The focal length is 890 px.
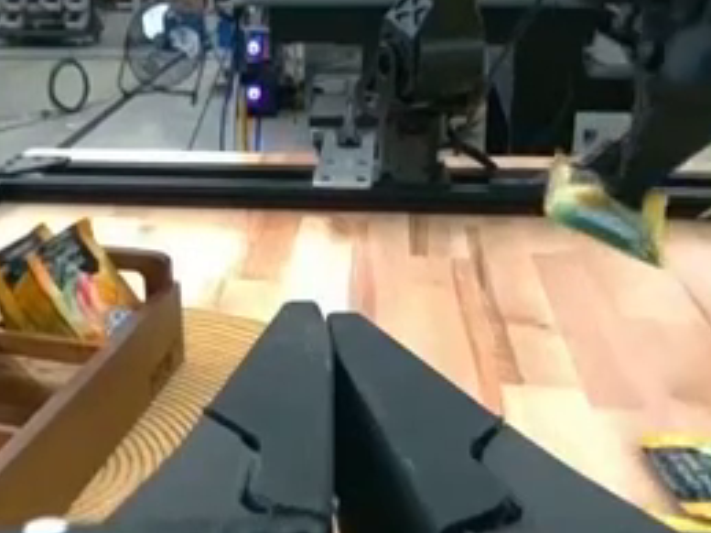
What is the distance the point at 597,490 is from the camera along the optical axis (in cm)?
6.9

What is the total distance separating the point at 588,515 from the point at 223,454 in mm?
27

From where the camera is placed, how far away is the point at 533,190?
2.426 ft

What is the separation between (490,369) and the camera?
511 mm

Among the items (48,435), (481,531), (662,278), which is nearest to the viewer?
(481,531)

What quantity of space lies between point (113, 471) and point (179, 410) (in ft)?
0.187

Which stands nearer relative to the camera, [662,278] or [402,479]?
[402,479]

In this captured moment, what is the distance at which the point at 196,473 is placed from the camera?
6.6 centimetres

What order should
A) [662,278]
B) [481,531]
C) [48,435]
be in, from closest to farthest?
[481,531], [48,435], [662,278]

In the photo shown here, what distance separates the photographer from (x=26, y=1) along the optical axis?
4393 millimetres

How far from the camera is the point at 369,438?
0.082 m

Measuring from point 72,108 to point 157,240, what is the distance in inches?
134.45

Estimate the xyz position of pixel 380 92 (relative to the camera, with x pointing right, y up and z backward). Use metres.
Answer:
(0.018, 0.143, -0.726)

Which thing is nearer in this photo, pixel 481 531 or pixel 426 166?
pixel 481 531

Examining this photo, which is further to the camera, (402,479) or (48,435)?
(48,435)

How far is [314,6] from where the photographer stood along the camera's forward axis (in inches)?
39.23

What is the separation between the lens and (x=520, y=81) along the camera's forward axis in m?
1.027

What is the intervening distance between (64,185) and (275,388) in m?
0.708

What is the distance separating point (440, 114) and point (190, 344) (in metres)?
0.314

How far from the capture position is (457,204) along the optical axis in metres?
0.732

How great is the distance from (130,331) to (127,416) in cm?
4.3

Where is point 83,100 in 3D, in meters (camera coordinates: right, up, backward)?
(-1.239, 0.752, -3.888)

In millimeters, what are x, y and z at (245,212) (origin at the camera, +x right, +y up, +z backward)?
(-91, 44, -720)
